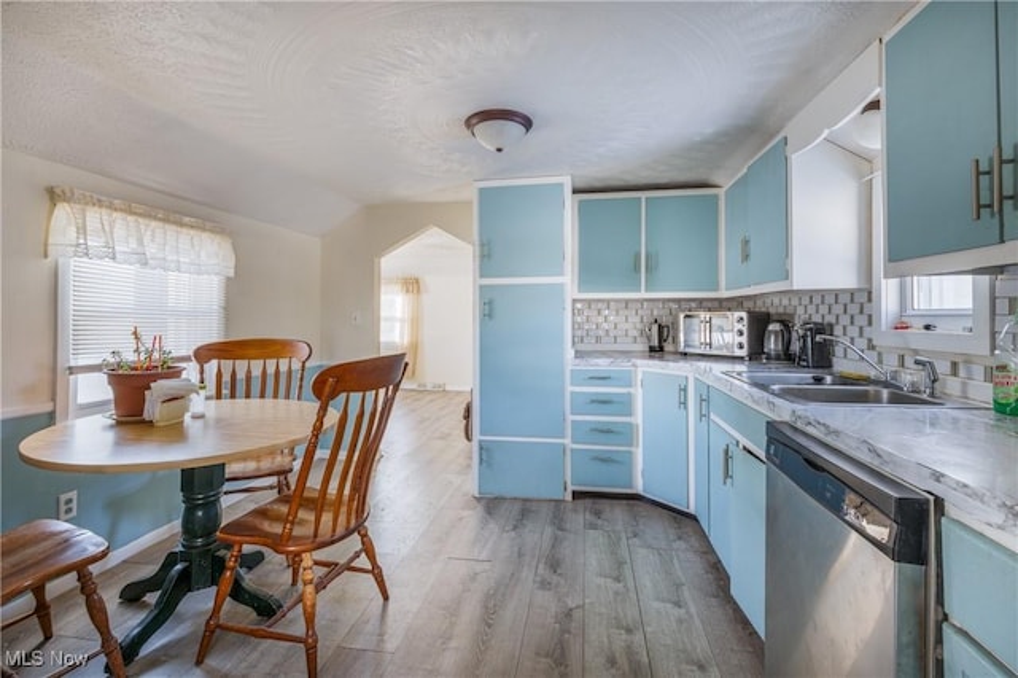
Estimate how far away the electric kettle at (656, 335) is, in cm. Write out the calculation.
Opposite edges: (658, 318), (658, 352)
True size: about 24.6 cm
Size in the image = 352 - 318 = 34 px
Focal length: about 460 px
Depth = focal length * true size / size in the image = 460 * 24.6 / 34 = 332.8 cm
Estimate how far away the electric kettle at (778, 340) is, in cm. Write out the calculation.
Opposite edges: (778, 319), (778, 361)
True size: about 23.8 cm
Size in the image = 361 - 319 = 42 px
Depth = focal length * true size / size in the image = 460 * 23.8 / 42 = 260.7 cm
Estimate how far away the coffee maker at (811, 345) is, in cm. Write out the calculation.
Opposite edges: (814, 321), (814, 368)
True size: about 23.4 cm
Size in the image = 368 - 321 = 47 px
Depth = focal length * true size / size in the image = 460 * 23.4 / 47 = 229.0 cm
